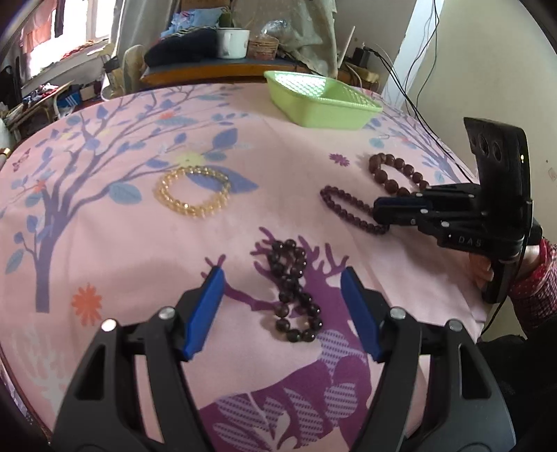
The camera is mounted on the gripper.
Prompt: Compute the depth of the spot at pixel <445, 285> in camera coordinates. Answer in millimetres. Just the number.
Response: 164

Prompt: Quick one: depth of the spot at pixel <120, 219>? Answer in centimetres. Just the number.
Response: 14.5

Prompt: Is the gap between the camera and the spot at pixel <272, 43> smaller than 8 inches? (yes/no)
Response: no

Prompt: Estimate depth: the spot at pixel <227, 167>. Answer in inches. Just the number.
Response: 8.1

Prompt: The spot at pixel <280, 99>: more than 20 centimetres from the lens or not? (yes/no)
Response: yes

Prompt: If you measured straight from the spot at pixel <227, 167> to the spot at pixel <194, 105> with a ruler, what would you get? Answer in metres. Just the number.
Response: 0.184

